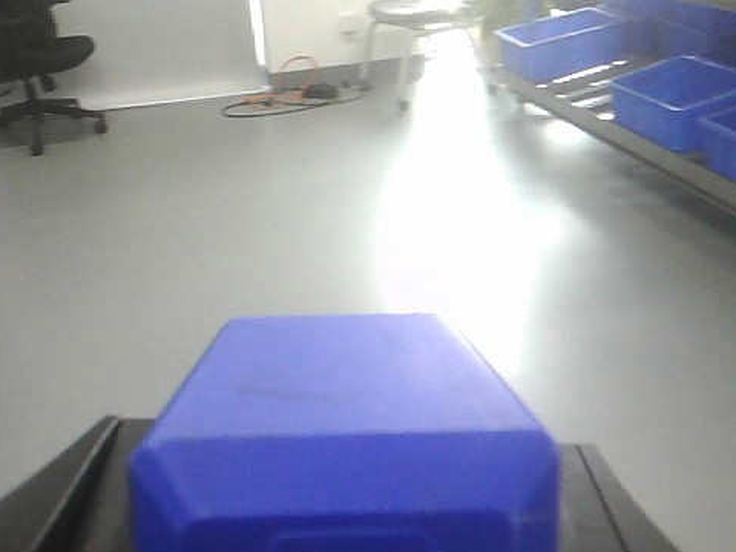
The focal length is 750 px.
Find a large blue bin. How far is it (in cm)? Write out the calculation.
Location: (345, 485)
Endpoints: (134, 518), (555, 518)
Apparent span = 555 - 134 = 421 px
Physical span ~ 4.3 cm
Distance from the camera = focal length * physical span / apparent span = 750 * 4.3 / 421 = 7.7 cm
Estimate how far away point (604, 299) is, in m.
2.069
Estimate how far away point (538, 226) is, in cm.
249.6
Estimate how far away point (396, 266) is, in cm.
233.4
